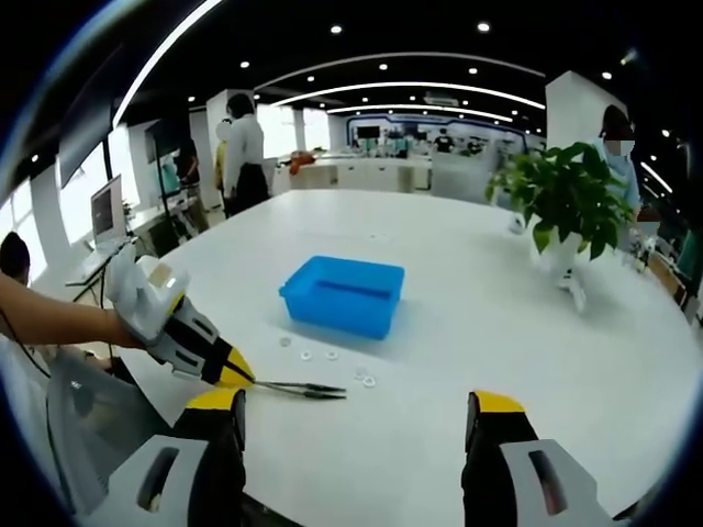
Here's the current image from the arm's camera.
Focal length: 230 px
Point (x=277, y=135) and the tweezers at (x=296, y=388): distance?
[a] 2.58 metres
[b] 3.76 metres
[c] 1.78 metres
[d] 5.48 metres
d
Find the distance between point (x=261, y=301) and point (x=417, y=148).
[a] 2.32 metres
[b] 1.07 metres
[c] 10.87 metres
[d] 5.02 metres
d
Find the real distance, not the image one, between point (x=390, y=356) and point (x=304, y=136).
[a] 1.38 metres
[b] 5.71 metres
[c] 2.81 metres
b
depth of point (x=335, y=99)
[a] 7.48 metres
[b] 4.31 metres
b
